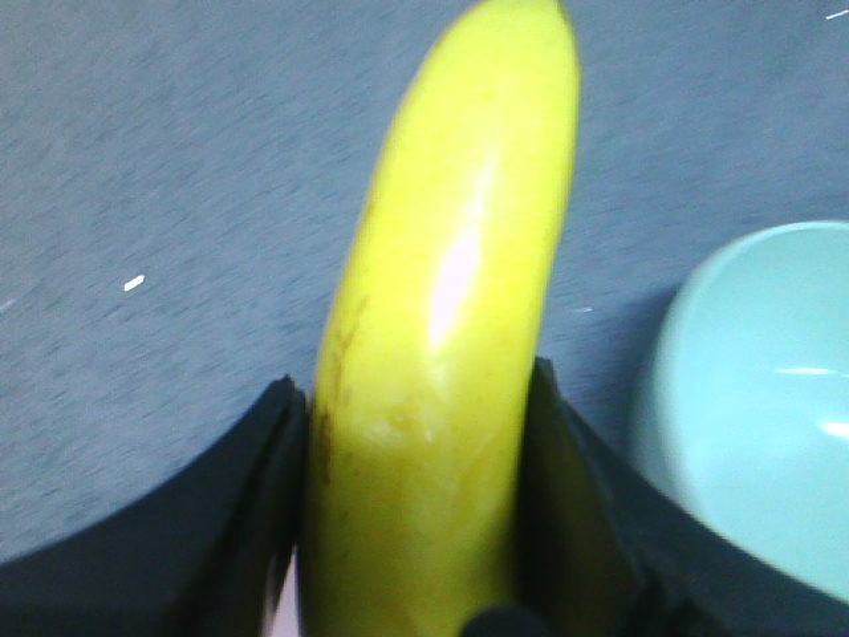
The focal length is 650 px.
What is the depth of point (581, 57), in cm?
48.8
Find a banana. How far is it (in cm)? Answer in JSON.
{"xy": [429, 345], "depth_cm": 10.2}
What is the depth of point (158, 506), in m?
0.08
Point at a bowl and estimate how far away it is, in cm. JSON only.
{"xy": [740, 414], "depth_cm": 32.6}
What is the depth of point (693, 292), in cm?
24.9
